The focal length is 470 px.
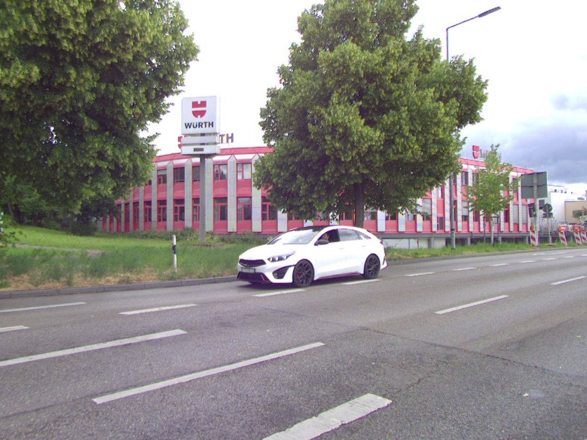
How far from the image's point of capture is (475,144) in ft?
170

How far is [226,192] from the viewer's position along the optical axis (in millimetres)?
40150

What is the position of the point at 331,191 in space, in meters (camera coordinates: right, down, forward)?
(1.49, -1.14, 19.72)

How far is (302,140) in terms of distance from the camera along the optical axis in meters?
19.5

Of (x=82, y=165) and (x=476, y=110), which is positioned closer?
(x=82, y=165)

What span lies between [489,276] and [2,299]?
12.0m

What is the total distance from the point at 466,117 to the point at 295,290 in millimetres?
13757

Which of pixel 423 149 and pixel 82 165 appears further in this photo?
pixel 423 149

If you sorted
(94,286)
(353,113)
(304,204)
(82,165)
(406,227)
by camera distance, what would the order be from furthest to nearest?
(406,227) → (304,204) → (353,113) → (82,165) → (94,286)

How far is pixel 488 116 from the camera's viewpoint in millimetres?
20387

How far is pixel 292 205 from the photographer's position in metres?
20.7

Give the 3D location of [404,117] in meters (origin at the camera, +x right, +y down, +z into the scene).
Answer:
(3.89, -3.53, 17.65)

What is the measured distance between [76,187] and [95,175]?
2551mm

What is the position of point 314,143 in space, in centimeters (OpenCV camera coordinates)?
(81, -299, 1952)

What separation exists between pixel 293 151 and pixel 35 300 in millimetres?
12839

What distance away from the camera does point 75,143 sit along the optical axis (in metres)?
10.9

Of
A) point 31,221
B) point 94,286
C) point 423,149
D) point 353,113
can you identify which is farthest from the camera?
point 31,221

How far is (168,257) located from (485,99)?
45.8 ft

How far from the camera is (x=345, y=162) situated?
1771cm

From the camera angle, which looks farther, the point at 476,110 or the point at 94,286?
the point at 476,110

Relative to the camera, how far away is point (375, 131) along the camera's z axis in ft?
52.5

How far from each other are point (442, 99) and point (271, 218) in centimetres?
2703

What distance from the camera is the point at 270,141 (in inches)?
919
